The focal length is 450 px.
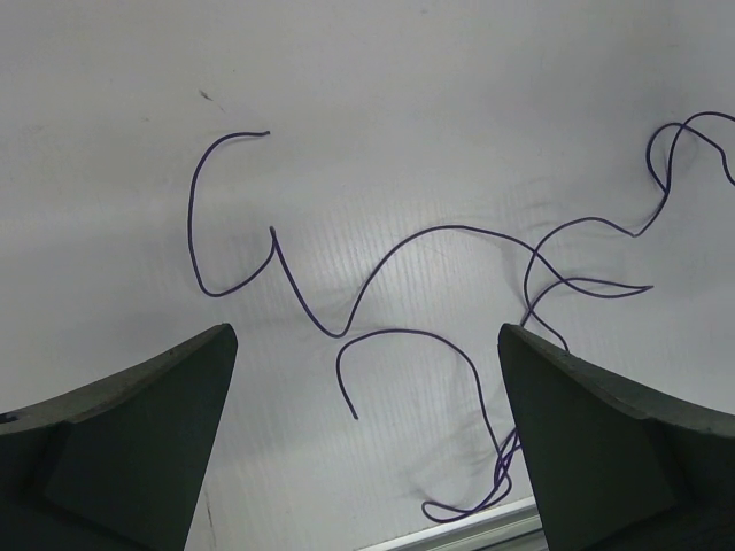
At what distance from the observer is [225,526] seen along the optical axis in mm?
249

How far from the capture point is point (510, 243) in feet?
0.902

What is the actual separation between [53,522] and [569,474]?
97 millimetres

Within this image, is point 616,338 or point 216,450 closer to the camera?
point 216,450

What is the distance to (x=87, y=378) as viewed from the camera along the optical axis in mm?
234

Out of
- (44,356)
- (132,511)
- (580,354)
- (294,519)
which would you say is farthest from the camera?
(580,354)

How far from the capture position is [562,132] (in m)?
0.279

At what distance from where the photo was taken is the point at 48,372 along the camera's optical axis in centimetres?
23.0

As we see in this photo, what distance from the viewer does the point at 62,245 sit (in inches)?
9.05

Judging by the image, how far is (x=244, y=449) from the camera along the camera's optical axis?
25.0cm

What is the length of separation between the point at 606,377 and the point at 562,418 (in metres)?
0.014

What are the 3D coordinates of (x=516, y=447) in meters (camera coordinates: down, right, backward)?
(0.103, 0.092, -0.281)

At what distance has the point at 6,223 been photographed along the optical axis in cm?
22.5

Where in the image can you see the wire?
(448,227)

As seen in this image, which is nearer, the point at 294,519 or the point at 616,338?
the point at 294,519

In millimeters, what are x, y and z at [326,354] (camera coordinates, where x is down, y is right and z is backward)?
(41, -25, -256)

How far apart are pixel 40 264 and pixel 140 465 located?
190mm

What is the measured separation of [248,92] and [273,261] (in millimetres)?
93
